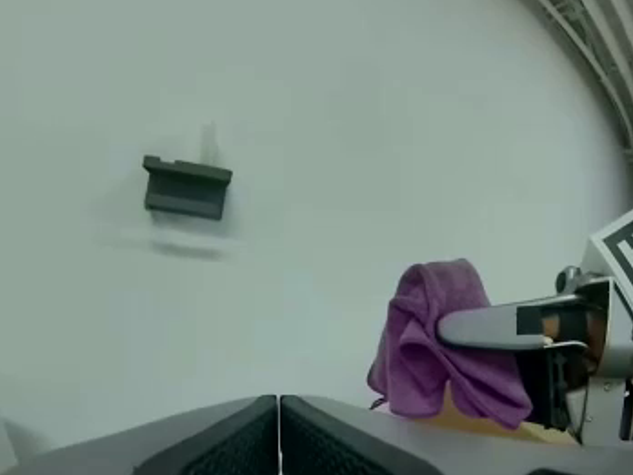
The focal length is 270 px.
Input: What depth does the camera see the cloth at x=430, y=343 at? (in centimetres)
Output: The cloth at x=430, y=343 sits 18.5 centimetres from the camera.
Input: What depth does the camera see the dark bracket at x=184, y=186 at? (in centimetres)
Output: The dark bracket at x=184, y=186 sits 49.5 centimetres from the camera.
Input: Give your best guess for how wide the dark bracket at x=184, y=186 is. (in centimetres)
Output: The true width of the dark bracket at x=184, y=186 is 9.5 centimetres.
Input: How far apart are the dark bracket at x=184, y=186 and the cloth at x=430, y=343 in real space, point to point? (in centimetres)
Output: The vector from the dark bracket at x=184, y=186 to the cloth at x=430, y=343 has a length of 47.2 centimetres.
